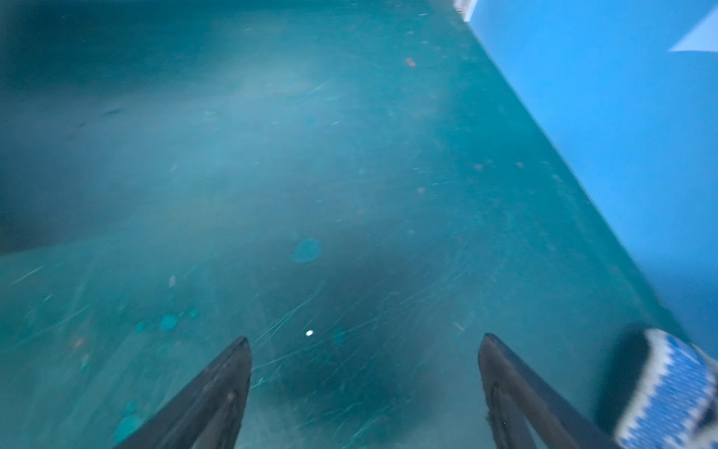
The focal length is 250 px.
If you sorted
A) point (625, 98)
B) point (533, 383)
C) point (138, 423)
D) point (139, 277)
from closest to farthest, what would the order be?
point (533, 383) < point (138, 423) < point (139, 277) < point (625, 98)

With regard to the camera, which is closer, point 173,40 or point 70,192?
point 70,192

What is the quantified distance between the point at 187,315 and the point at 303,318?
6.9cm

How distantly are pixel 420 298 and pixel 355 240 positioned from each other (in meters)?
0.058

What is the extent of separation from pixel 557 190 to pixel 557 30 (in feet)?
0.560

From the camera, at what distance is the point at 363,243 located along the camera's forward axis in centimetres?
18.2

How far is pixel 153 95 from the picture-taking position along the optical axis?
226 mm

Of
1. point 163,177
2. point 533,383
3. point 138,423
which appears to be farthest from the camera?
point 163,177

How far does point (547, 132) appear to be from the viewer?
270 millimetres

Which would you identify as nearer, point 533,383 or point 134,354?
point 533,383

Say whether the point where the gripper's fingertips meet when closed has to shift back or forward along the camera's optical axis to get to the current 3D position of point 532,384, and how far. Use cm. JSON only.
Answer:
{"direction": "back", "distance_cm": 2.5}

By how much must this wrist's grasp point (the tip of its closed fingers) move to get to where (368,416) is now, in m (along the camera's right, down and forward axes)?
(0.002, 0.049, 0.042)

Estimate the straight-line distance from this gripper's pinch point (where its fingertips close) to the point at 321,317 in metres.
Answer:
0.068

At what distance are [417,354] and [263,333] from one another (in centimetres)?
9.3

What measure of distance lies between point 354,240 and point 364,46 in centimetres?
23.4

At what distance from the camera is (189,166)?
19.7cm

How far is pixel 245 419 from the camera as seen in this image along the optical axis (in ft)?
0.430

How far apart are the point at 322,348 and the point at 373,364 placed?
32 mm

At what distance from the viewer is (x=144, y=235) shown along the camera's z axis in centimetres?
16.9

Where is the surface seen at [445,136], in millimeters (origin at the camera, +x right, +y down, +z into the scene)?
(85, -73, 242)

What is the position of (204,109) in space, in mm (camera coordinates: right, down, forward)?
(-137, -90, 225)

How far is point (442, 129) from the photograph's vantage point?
24.6 centimetres

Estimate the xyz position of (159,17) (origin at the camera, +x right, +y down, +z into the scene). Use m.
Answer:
(-0.220, -0.208, 0.279)

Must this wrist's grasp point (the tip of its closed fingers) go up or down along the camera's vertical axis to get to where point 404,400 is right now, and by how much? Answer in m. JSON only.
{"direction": "down", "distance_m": 0.045}

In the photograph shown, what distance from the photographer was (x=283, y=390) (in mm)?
138

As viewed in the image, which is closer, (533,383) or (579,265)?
(533,383)

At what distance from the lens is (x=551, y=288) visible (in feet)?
0.599
